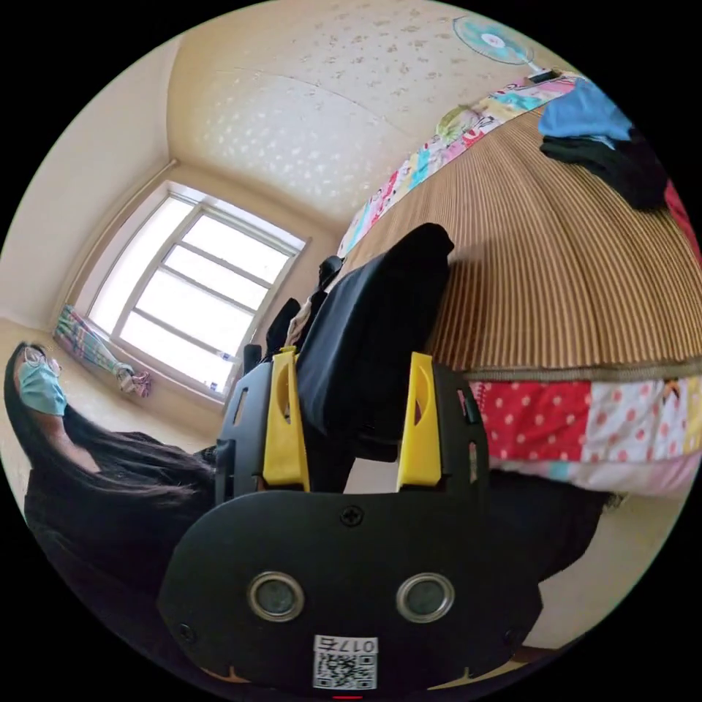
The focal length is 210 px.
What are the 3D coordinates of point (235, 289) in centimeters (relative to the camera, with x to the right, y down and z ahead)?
(-107.6, -63.0, 163.9)

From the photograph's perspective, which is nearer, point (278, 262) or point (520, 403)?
point (520, 403)

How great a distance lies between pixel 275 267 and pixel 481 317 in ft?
6.706

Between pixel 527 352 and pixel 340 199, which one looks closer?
pixel 527 352

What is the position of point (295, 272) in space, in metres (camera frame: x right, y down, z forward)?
(-0.507, -0.767, 1.689)

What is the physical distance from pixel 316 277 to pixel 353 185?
852 millimetres

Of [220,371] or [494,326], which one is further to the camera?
[220,371]

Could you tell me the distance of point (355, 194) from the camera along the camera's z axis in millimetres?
1348

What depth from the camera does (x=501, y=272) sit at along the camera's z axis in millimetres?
192

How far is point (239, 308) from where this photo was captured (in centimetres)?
162.9

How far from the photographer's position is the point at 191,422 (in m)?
1.349

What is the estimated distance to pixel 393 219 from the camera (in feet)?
2.170

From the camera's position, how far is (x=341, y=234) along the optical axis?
1.816 metres

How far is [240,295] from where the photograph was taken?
1657 millimetres

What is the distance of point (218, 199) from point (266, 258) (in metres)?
0.842

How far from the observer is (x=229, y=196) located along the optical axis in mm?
1430

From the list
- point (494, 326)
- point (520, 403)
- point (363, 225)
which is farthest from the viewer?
point (363, 225)

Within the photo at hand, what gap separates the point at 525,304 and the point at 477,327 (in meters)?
0.058

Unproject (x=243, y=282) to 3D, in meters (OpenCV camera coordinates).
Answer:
(-1.017, -0.707, 1.673)

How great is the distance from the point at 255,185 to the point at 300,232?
2.350ft

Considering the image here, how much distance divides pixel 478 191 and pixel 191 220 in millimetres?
2465

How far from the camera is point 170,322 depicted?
1377mm

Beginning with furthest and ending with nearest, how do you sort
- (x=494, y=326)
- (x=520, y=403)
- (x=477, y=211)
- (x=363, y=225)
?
(x=363, y=225) → (x=477, y=211) → (x=494, y=326) → (x=520, y=403)
